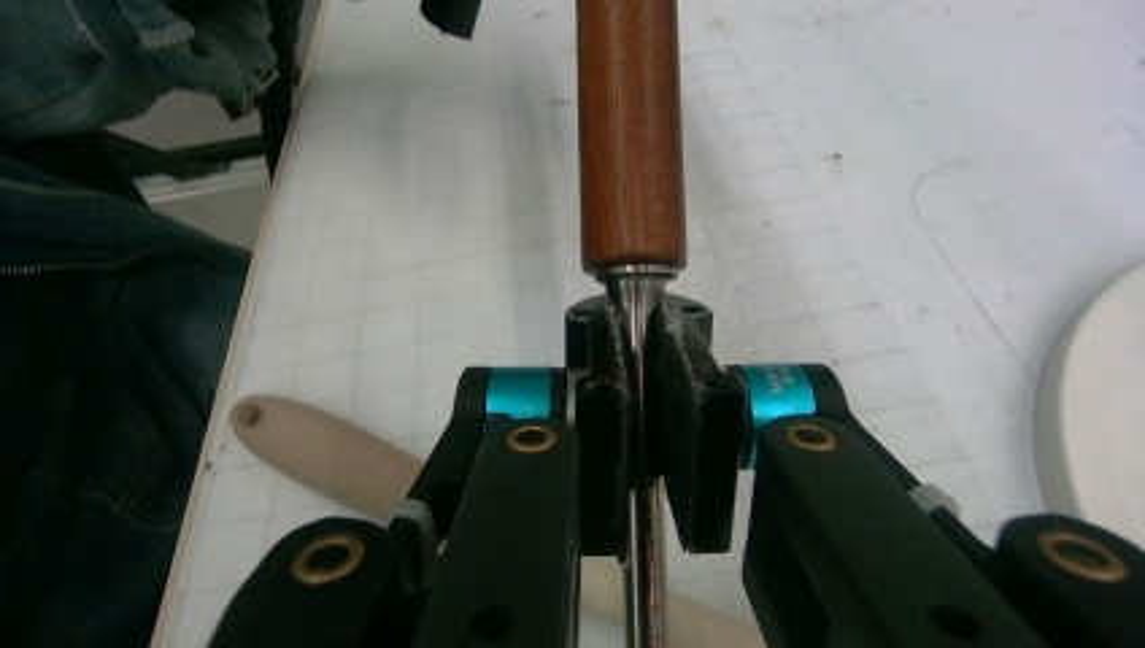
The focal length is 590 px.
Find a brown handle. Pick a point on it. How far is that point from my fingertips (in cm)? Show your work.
Where the fingertips would meet: pixel (619, 356), depth ~ 11.2 cm
Brown handle: pixel (625, 28), depth ~ 9.8 cm
Forward = object depth - fingertip depth = 9.8 - 11.2 = -1.4 cm
Right of the fingertips ~ 0.0 cm
Down from the fingertips ~ -5.6 cm
Distance = sqrt(forward**2 + right**2 + down**2) = sqrt((-1.4)**2 + 0.0**2 + (-5.6)**2) = 5.8 cm
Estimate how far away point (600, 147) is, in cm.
9.6
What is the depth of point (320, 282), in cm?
24.8
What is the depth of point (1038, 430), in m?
0.171
